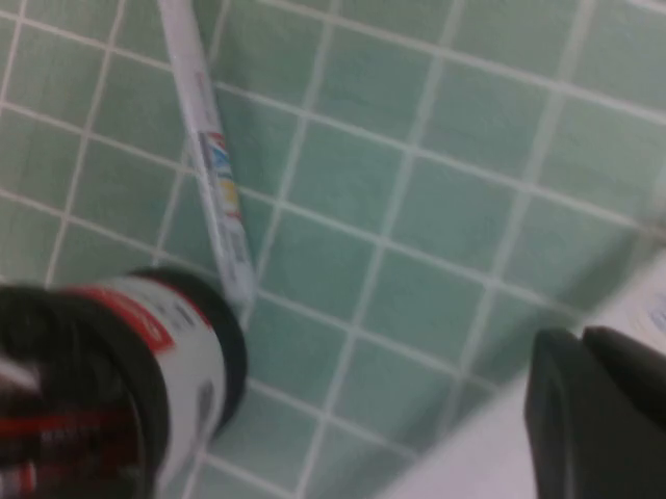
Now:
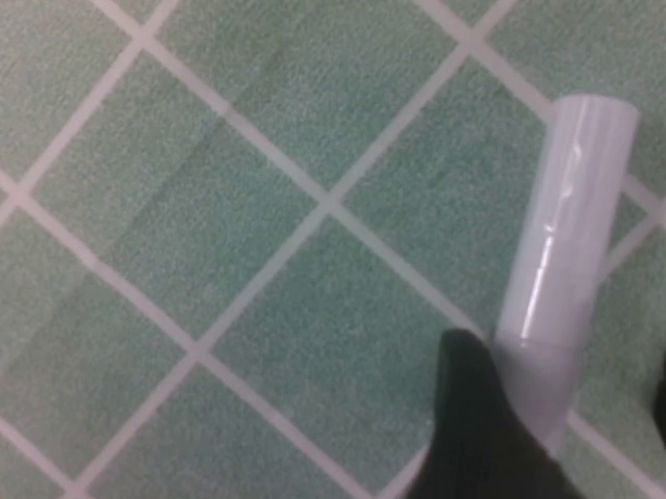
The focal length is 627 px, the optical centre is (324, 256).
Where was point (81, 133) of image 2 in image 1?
[14, 69]
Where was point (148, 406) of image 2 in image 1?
[79, 168]
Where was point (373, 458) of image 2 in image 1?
[173, 148]
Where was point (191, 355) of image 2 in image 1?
[86, 138]
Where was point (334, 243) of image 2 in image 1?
[121, 65]
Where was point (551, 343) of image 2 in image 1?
[195, 54]
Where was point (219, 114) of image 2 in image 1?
[59, 36]
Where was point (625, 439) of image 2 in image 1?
[266, 91]
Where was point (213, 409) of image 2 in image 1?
[104, 157]
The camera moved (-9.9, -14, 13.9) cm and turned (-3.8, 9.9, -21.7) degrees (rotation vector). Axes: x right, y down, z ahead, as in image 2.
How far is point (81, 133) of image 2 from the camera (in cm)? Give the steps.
In image 1: (14, 69)
Lens distortion: small
Corrected for the turn = (14, 69) rotated by (3.8, -9.9, 21.7) degrees = (-28, -135)
Disparity in y = -135 - 133 = -268 px
Pixels from centre = -135 - 256 = -391 px
Depth = (focal length * move down - pixels from centre * move ahead) / disparity = (627 * (-14) - (-391) * 13.9) / (-268) = (-8778 - (-5434.9)) / (-268) = -3343.1 / (-268) = 12.5 cm
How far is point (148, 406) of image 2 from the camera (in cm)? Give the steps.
In image 1: (79, 168)
Lens distortion: small
Corrected for the turn = (79, 168) rotated by (3.8, -9.9, 21.7) degrees = (6, 2)
Disparity in y = 2 - 406 = -404 px
Pixels from centre = 2 - 256 = -254 px
Depth = (focal length * move down - pixels from centre * move ahead) / disparity = (627 * (-14) - (-254) * 13.9) / (-404) = (-8778 - (-3530.6)) / (-404) = -5247.4 / (-404) = 13.0 cm
